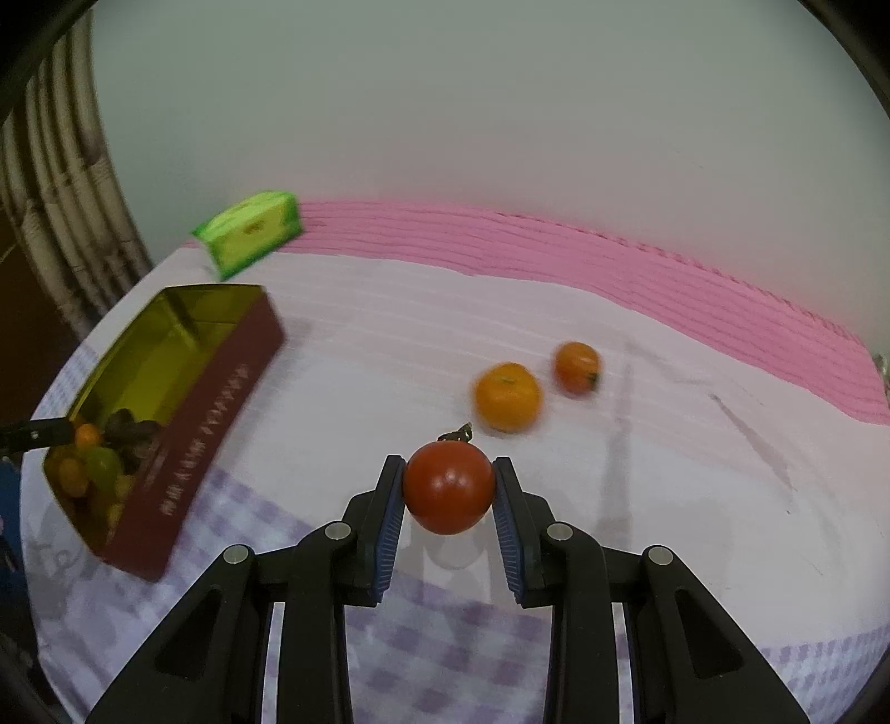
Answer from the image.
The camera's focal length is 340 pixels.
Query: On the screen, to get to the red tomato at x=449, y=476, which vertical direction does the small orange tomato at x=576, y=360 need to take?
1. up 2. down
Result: 2
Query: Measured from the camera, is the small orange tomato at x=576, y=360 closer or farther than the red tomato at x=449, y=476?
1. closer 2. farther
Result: 2
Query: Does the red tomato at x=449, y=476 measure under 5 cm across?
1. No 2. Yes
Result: 2
